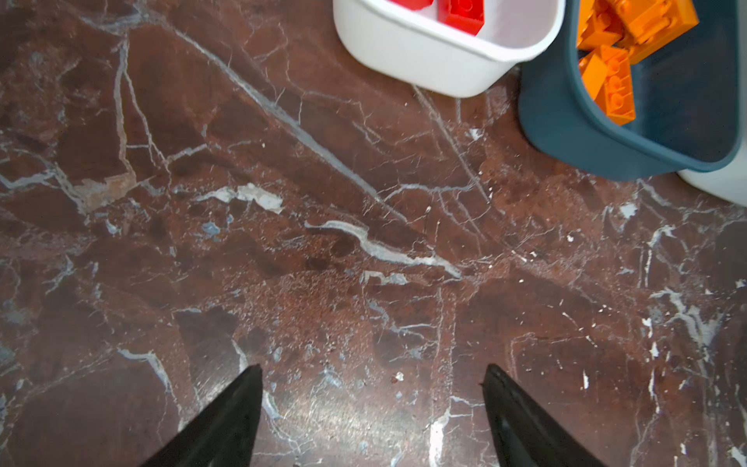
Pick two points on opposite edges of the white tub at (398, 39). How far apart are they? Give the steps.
Actual size ~ 13.7 cm
Edge pixels: (346, 48), (546, 48)
Size in pixels = 546 - 346 = 200 px
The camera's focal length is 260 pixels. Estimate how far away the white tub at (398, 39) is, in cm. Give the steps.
Depth = focal length * actual size / size in pixels = 260 * 13.7 / 200 = 17.8 cm
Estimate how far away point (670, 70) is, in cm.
25.4
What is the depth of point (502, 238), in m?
0.22
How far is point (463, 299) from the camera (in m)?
0.21
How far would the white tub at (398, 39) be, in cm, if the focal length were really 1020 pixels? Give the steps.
Depth = focal length * actual size / size in pixels = 1020 * 13.7 / 200 = 69.9 cm
